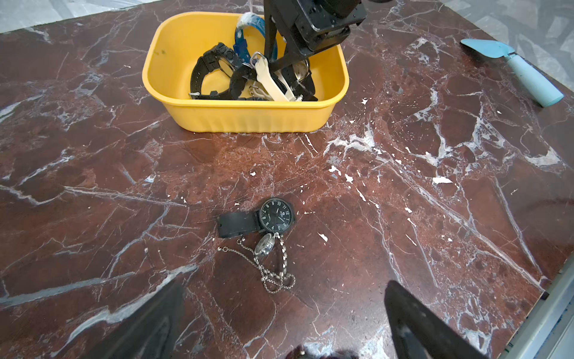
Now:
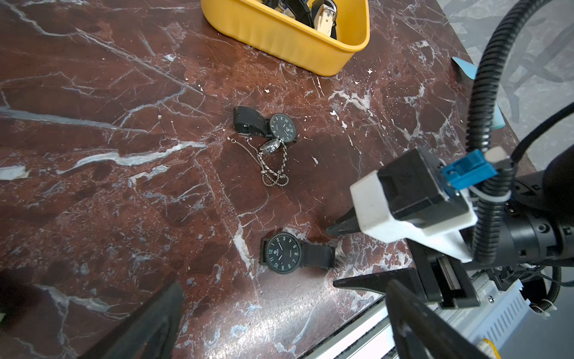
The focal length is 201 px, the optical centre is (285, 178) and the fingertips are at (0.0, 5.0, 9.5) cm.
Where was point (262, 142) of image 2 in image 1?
[257, 239]
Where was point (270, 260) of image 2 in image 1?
out of view
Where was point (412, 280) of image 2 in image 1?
out of view
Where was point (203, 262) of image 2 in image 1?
out of view
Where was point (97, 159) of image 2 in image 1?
[88, 324]
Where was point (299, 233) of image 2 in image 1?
[323, 346]
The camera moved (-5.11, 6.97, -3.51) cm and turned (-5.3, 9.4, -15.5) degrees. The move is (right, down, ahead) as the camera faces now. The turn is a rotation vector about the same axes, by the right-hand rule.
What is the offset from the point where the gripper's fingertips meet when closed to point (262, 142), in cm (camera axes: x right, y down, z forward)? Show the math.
Match in image 1: (257, 239)
Lens distortion: small, but non-square pixels can throw off triangulation
Estimated depth ≈ 25.7 cm
Right of the camera ≈ -2.9 cm
Down from the camera ≈ -4.3 cm
From the fingertips = (right, down, depth) - fingertips = (-2.9, -4.3, 25.7) - (0.0, 5.0, 9.5) = (-2.9, -9.3, 16.2) cm
Is that point where the fingertips would close? no
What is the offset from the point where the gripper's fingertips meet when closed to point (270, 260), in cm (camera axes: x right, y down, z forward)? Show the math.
Match in image 1: out of view, so can't triangulate
Estimated depth ≈ 21.0 cm
Right of the camera ≈ -1.6 cm
Down from the camera ≈ 8.0 cm
From the fingertips = (right, down, depth) - fingertips = (-1.6, 8.0, 21.0) - (0.0, 5.0, 9.5) = (-1.6, 3.0, 11.5) cm
Is that point where the fingertips would close? no
